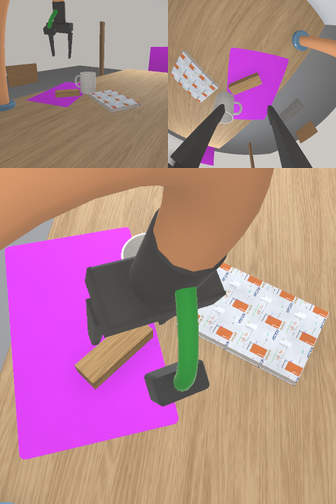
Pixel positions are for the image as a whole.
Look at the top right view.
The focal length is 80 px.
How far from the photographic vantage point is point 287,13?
0.213 metres

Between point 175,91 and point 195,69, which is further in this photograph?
point 175,91

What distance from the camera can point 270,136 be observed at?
7.239ft

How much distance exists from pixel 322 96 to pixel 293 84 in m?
1.286

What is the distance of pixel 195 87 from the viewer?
31.2 centimetres

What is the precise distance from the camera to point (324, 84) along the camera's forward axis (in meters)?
1.351

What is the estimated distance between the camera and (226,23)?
0.221 m

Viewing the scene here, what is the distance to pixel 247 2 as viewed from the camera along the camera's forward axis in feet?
0.609

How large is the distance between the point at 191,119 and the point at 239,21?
661mm

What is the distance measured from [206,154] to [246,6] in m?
2.379

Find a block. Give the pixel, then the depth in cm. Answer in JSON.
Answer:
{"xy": [245, 84], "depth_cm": 32.2}

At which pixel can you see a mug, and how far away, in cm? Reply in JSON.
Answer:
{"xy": [228, 106], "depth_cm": 29.9}

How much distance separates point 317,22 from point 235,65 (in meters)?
0.443

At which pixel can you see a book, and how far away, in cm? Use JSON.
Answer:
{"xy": [193, 77], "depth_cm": 28.9}

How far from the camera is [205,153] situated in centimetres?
122.2

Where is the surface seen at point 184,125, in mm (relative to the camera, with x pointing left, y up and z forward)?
(604, -366, 494)

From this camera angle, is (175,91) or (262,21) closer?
(262,21)

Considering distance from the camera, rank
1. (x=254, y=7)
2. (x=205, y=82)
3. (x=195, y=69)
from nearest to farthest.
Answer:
1. (x=254, y=7)
2. (x=195, y=69)
3. (x=205, y=82)

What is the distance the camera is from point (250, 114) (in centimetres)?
46.4

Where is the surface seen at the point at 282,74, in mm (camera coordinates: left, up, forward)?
(-139, 44, 351)
